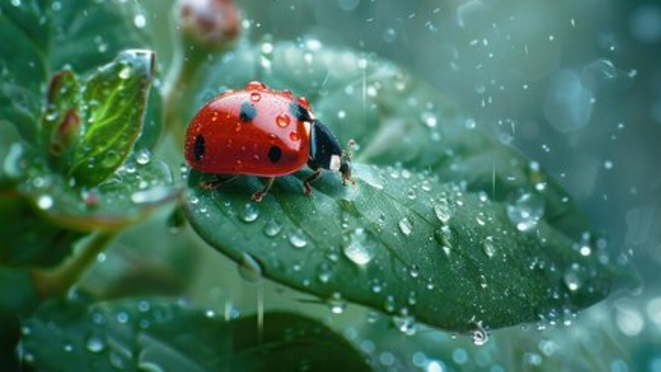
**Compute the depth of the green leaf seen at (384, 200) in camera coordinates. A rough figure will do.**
6 cm

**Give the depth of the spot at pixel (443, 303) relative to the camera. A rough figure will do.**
5 cm

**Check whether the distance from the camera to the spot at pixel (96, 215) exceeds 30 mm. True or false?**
true

